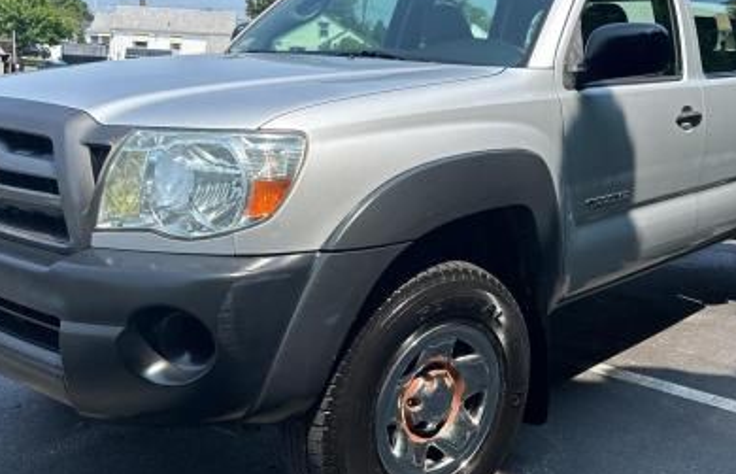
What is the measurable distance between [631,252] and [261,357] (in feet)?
6.40

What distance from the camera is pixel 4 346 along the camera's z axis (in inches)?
106

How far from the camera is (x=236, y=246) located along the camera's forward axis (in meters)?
2.40

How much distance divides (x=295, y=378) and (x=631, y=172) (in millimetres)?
1846

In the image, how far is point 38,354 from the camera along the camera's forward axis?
8.57 feet

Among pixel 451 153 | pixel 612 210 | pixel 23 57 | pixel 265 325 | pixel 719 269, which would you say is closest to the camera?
pixel 265 325

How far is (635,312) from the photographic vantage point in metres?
5.56

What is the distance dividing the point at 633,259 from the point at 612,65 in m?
0.93

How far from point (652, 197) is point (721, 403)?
0.99 m

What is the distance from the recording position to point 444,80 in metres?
3.02

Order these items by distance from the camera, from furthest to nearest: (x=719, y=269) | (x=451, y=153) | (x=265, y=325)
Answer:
(x=719, y=269) → (x=451, y=153) → (x=265, y=325)

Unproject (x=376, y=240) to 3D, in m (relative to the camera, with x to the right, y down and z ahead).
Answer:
(0.02, 0.01, 2.58)

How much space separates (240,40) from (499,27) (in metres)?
1.35

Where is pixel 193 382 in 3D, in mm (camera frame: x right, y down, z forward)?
(-436, 365, 2418)

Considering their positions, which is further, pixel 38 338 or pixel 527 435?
pixel 527 435

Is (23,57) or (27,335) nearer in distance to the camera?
(27,335)

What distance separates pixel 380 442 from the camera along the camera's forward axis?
109 inches

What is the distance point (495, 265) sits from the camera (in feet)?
10.4

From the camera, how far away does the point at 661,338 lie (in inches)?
198

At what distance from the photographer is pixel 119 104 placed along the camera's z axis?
2623 mm

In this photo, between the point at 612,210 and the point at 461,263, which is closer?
the point at 461,263

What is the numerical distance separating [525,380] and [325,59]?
55.7 inches

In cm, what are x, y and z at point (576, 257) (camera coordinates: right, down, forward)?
(77, 8, 345)
